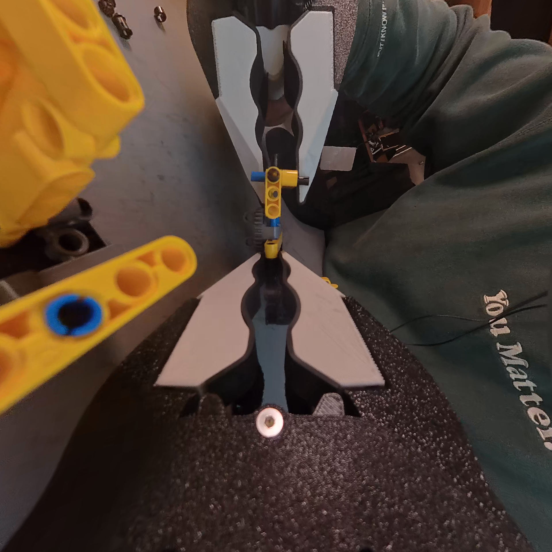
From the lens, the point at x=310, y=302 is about 9.4 cm away.
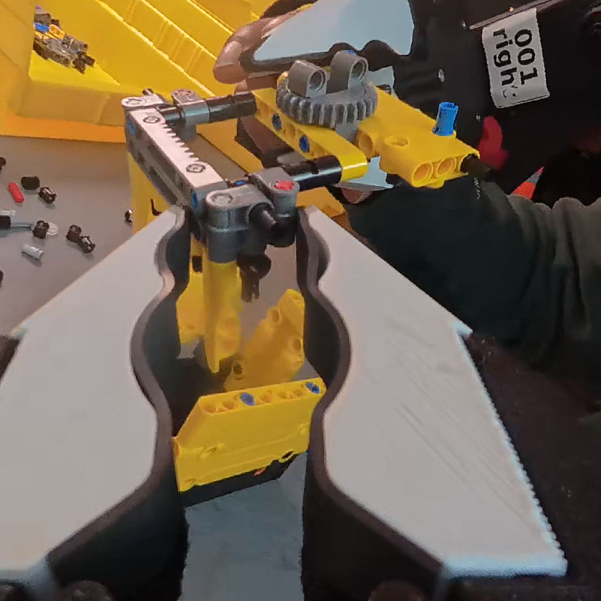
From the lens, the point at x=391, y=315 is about 10.2 cm away.
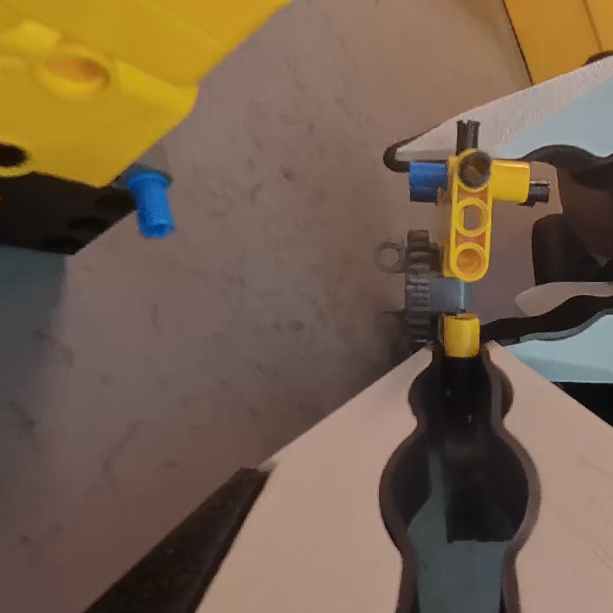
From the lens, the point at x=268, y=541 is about 8.3 cm away.
